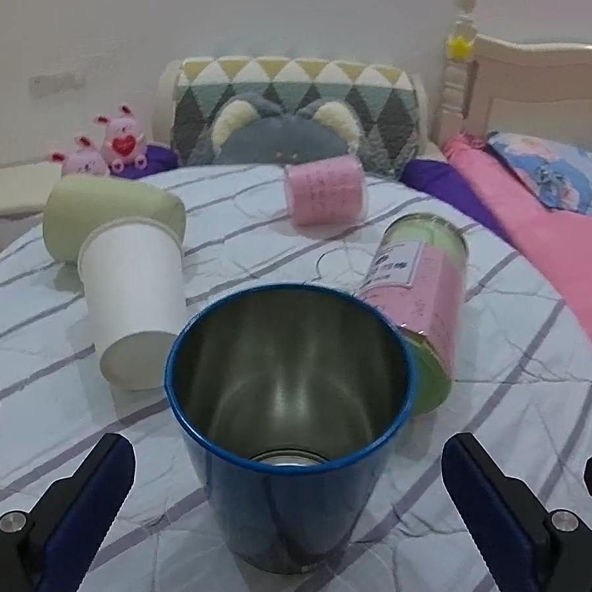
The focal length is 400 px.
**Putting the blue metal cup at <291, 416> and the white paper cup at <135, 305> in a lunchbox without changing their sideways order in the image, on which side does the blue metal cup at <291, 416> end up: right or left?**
right

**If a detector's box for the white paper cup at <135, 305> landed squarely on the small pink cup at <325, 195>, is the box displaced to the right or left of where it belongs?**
right

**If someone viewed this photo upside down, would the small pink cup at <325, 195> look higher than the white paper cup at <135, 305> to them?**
no

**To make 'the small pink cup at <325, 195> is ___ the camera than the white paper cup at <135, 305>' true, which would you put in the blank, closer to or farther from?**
farther from

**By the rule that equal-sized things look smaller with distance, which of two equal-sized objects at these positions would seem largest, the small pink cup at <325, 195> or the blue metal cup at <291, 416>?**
the blue metal cup

